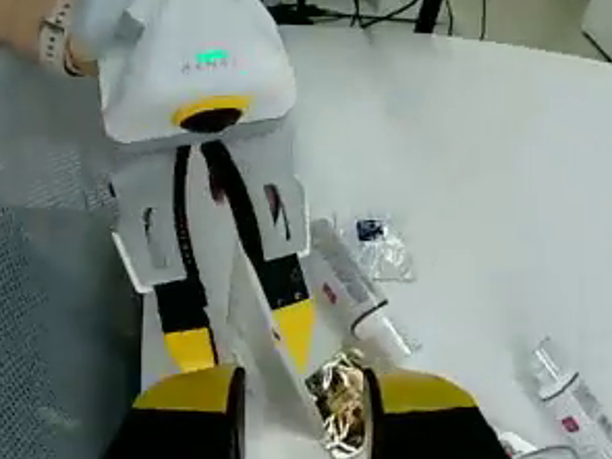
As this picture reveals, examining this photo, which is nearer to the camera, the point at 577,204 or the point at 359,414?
the point at 359,414

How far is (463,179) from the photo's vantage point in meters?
0.413

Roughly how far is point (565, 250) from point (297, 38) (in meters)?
0.407

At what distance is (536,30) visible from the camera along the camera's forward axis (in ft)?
7.486

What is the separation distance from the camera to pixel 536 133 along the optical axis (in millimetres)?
474

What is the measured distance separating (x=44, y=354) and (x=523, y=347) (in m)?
0.358

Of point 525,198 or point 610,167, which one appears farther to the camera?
point 610,167

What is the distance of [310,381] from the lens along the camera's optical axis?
288 millimetres

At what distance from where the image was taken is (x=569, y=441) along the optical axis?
0.268 metres

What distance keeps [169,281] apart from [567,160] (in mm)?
473

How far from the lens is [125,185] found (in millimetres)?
178

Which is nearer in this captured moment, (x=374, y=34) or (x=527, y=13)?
(x=374, y=34)

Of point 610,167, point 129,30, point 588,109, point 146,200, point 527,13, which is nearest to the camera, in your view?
point 129,30

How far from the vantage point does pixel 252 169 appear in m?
0.196

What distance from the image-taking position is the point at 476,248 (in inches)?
14.47

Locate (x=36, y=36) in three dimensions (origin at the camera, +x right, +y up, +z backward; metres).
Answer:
(-0.161, 0.109, -0.205)

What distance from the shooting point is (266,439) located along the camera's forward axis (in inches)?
10.30

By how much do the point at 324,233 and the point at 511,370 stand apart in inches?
7.25

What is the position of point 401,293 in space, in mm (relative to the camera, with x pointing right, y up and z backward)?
(74, -51, -335)

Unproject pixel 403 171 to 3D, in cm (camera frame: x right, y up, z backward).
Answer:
(9.3, 5.5, -41.0)

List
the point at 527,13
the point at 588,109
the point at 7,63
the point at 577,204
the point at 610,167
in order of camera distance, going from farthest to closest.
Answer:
the point at 527,13, the point at 588,109, the point at 610,167, the point at 577,204, the point at 7,63

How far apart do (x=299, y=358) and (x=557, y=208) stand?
34.5 centimetres

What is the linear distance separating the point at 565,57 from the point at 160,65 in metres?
0.739
